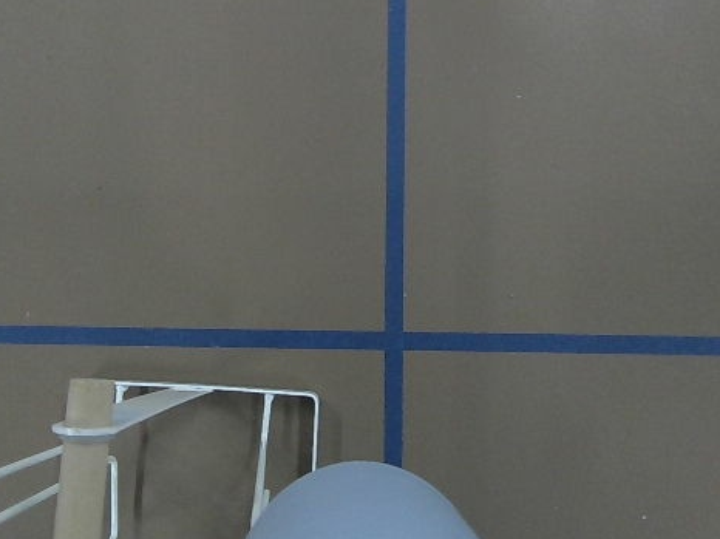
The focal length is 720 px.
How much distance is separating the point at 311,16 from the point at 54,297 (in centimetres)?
21.3

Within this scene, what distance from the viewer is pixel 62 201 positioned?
15.56 inches

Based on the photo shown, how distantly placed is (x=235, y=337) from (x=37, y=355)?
110 millimetres

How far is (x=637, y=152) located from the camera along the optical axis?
15.72 inches

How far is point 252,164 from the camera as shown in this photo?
1.305ft

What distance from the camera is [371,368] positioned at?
0.39 m

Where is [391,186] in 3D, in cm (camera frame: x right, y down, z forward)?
(1.7, -4.6, 39.7)

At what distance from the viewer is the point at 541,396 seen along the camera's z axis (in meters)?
0.39

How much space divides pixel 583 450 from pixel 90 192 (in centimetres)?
30.3

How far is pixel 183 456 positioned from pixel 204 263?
0.345ft

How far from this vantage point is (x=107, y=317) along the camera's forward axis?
0.39 m

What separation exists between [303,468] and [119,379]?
0.366 ft

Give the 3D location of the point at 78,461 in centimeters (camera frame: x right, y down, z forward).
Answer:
(-8.3, 5.7, 20.8)

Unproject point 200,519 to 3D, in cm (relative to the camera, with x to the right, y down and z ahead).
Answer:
(-8.6, 13.4, 37.9)

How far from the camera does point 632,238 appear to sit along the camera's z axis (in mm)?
395

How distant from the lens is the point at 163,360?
387mm

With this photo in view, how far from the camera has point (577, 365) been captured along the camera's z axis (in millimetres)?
389
